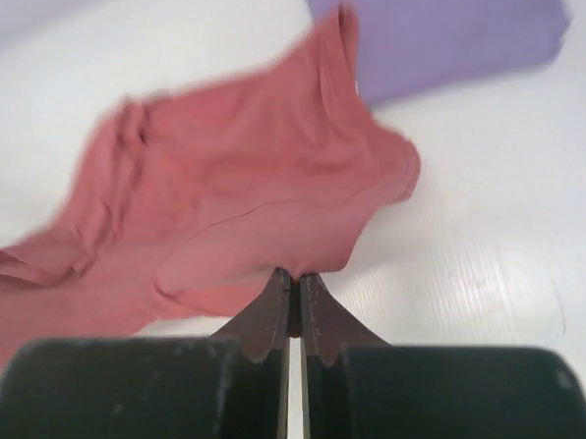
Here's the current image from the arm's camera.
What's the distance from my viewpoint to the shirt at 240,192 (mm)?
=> 460 mm
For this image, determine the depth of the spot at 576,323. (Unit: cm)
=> 33.8 cm
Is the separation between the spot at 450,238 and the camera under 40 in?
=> Yes
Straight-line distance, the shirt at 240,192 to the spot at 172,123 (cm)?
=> 13.9 cm
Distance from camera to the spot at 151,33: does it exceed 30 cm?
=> Yes
